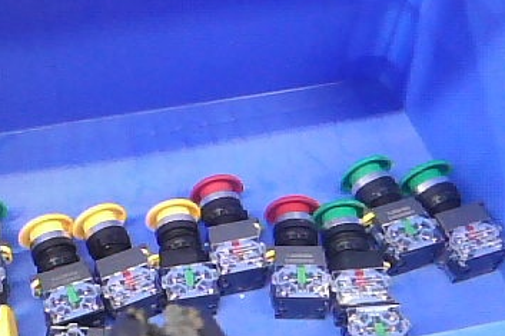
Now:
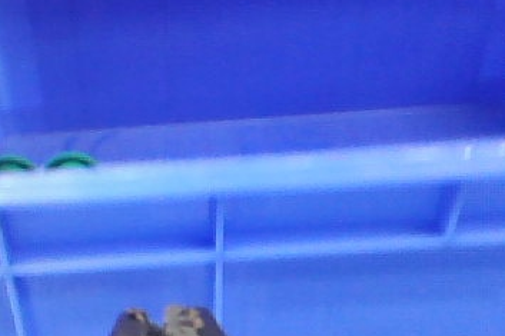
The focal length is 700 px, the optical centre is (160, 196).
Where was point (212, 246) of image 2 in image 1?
out of view
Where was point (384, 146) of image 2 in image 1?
[262, 137]
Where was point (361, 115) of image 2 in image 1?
[242, 97]
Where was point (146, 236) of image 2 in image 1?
out of view
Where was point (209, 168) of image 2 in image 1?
out of view
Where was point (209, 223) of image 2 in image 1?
out of view
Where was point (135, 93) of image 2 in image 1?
[27, 100]
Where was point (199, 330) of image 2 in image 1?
on the gripper
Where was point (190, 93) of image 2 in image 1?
[81, 95]
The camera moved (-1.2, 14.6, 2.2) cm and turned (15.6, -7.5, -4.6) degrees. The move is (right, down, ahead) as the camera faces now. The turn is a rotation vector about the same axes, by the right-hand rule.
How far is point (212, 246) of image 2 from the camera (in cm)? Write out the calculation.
Same point in image 1: out of view, so can't triangulate
Depth by eye: about 21.0 cm
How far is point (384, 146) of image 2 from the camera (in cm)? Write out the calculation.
Same point in image 1: (262, 137)
Lens distortion: small
Corrected for the turn = (262, 137) rotated by (-15.6, 7.5, 4.6) degrees = (358, 343)
Parallax in y = 343 - 146 = 197 px
Pixels from centre = 343 - 196 = 147 px
Depth = (focal length * move down - pixels from centre * move ahead) / parallax = (700 * 14.6 - 147 * 2.2) / 197 = (10220 - 323.4) / 197 = 9896.6 / 197 = 50.2 cm
